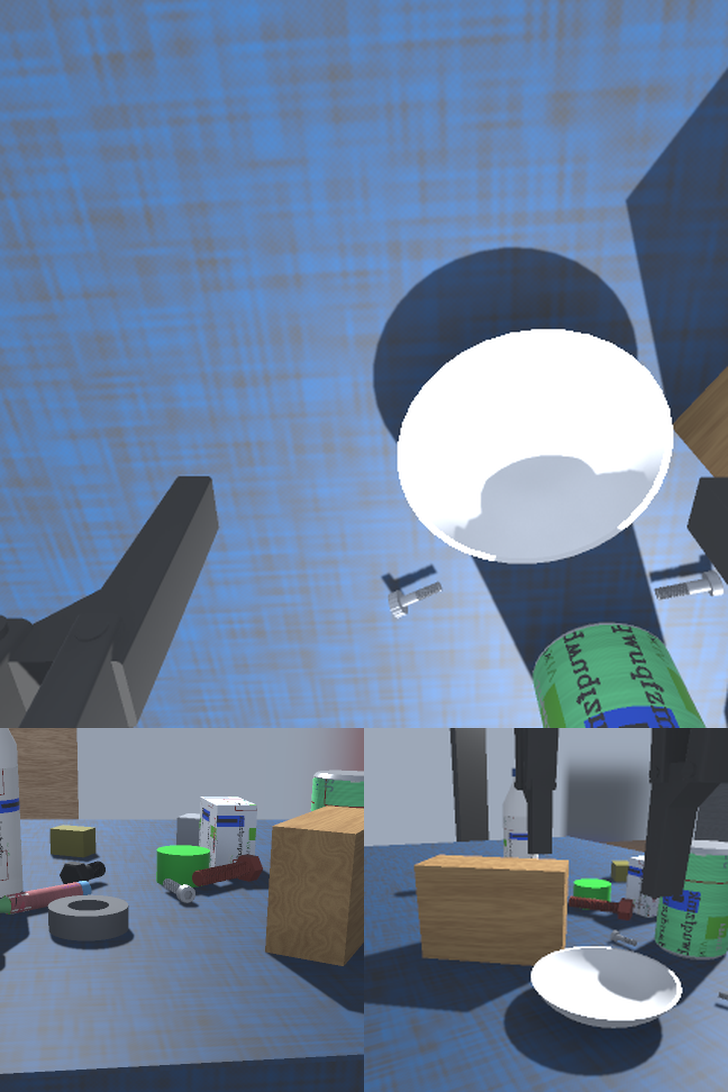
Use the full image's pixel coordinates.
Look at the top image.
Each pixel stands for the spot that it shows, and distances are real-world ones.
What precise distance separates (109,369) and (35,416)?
44 mm

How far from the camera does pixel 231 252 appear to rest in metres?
0.230

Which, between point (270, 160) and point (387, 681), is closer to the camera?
point (270, 160)

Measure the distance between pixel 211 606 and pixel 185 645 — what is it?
0.111 ft

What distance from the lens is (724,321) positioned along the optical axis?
0.746 feet

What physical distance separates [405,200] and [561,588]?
208 millimetres

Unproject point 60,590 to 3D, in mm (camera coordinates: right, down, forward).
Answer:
(-157, 117, 307)

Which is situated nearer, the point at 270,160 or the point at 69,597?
the point at 270,160

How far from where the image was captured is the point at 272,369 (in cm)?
24.9

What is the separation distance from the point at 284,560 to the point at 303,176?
0.185m

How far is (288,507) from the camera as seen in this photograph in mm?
278

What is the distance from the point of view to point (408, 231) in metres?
0.222

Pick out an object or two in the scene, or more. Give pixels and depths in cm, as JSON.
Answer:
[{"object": "bowl", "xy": [534, 446], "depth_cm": 25.2}, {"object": "bolt", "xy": [412, 598], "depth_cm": 28.6}]

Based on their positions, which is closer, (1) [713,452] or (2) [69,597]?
(1) [713,452]

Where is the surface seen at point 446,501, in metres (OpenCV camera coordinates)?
(0.037, 0.061, 0.255)

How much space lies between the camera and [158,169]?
0.219 m

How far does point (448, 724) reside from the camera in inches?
13.13

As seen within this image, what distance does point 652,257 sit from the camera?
219 mm
